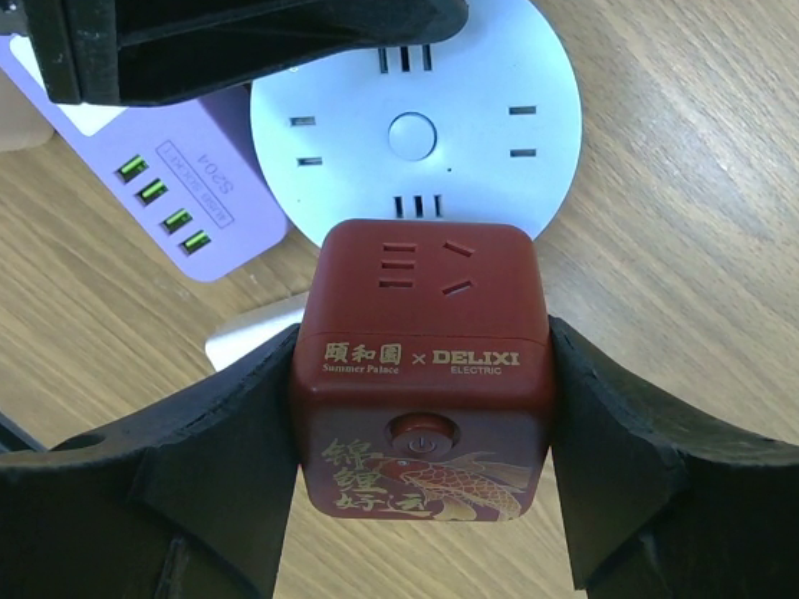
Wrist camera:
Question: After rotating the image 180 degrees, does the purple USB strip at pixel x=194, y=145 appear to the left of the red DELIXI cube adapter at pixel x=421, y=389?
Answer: No.

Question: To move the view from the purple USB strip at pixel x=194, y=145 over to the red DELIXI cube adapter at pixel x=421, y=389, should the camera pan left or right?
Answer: Right.

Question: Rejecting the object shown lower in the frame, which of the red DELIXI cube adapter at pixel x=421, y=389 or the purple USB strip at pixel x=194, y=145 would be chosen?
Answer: The purple USB strip.

